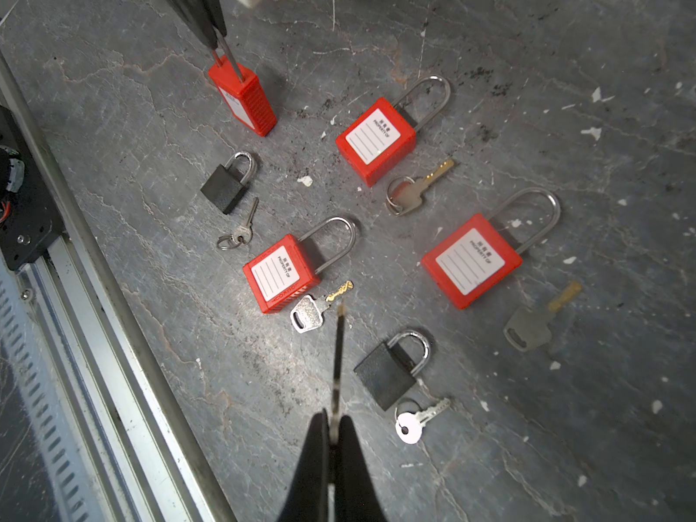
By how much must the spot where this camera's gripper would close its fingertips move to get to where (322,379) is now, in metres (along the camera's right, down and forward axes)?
(-0.013, 0.030, 0.119)

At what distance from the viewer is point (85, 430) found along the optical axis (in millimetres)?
245

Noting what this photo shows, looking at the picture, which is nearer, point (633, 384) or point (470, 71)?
point (633, 384)

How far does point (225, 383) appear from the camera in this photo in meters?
0.228

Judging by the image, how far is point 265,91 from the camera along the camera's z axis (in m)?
0.259

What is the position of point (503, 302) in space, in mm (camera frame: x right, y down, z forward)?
(100, 25, 198)

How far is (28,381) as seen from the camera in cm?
26.6

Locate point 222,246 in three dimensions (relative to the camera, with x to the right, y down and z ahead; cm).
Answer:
(-10.1, -1.1, 23.0)

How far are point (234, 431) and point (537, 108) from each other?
31.0 cm

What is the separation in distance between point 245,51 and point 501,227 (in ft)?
0.870

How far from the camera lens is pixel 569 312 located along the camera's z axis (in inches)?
7.45

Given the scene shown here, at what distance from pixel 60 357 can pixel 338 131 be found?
0.322 metres

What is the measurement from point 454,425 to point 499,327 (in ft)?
0.215

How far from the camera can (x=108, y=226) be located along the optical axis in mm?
275

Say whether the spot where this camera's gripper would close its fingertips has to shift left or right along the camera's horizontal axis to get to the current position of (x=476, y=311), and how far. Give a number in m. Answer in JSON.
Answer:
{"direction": "right", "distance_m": 0.091}

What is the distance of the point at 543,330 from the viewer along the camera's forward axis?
18.9cm

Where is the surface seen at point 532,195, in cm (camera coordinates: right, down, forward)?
(12.2, -4.1, 20.3)

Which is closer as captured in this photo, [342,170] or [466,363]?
[466,363]

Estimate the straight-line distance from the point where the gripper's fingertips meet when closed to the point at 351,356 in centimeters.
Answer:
11.8

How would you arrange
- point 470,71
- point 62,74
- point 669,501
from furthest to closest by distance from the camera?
point 62,74, point 470,71, point 669,501

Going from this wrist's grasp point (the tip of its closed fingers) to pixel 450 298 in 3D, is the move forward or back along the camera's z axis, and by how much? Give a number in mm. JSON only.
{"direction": "forward", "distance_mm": 97}

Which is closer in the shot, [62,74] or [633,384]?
[633,384]

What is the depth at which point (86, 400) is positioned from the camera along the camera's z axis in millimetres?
249

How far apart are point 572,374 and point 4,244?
514 millimetres

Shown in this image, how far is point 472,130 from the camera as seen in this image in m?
0.218

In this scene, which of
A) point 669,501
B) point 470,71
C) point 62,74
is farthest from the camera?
point 62,74

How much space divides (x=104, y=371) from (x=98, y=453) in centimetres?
6.2
